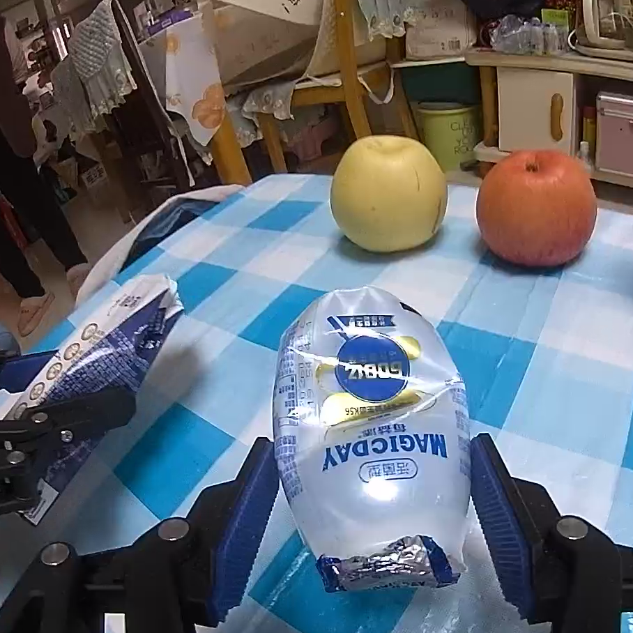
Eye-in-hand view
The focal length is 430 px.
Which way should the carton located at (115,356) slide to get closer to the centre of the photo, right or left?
right
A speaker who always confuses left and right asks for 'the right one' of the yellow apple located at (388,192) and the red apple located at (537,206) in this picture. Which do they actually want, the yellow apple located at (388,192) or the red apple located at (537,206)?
the yellow apple
